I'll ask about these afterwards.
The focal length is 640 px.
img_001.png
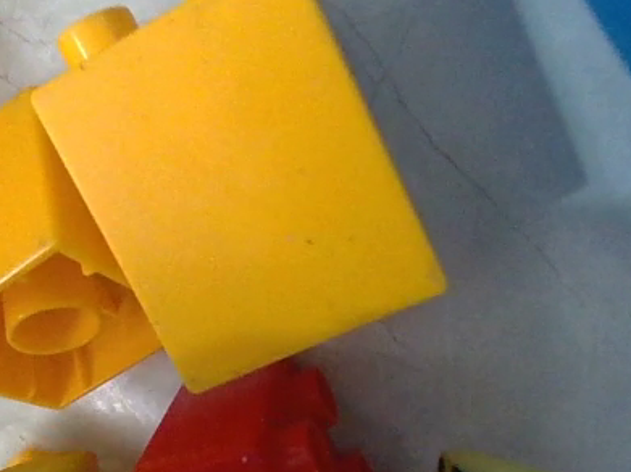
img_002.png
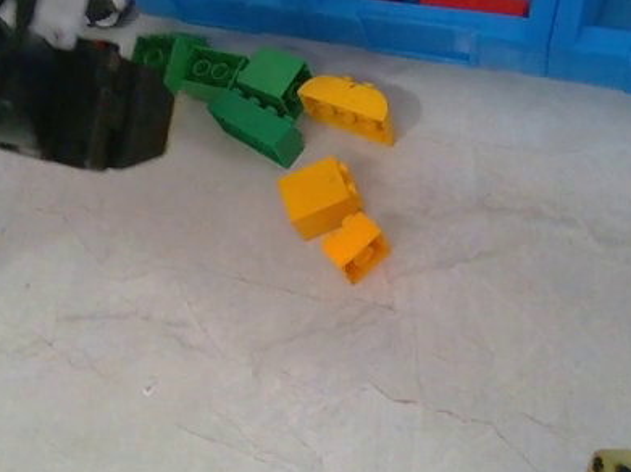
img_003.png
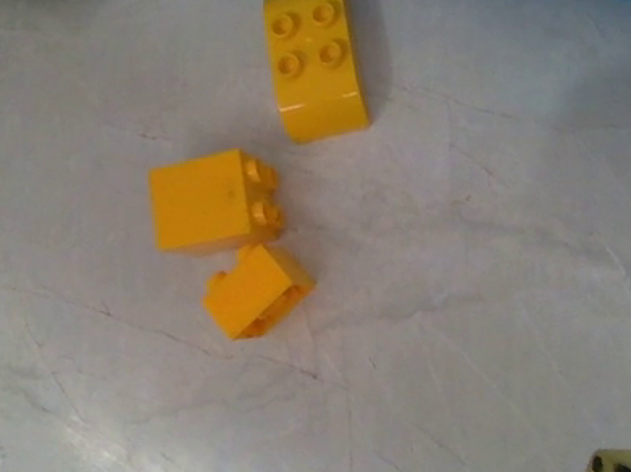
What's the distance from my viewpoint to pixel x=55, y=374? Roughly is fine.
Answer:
28 cm.
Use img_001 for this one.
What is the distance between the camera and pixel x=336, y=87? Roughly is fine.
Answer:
6 cm.
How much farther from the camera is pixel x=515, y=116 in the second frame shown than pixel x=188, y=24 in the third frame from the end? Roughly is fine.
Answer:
34 cm.
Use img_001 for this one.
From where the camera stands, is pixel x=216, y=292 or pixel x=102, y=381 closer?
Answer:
Pixel x=216, y=292.
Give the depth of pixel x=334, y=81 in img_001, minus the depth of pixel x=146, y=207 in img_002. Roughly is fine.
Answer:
-39 cm.
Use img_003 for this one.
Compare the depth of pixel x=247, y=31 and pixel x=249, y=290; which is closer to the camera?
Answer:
Pixel x=249, y=290.
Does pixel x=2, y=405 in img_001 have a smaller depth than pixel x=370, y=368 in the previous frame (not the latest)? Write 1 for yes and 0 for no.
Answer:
1
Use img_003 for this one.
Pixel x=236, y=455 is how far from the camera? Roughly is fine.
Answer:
25 cm.
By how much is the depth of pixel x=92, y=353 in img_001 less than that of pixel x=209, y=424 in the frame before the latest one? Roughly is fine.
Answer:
28 cm.
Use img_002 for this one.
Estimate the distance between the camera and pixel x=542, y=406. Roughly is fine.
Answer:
33 cm.
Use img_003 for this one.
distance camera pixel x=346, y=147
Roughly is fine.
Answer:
25 cm.
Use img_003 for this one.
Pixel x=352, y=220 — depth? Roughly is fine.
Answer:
25 cm.
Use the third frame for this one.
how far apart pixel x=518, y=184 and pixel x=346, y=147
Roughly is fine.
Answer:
7 cm.
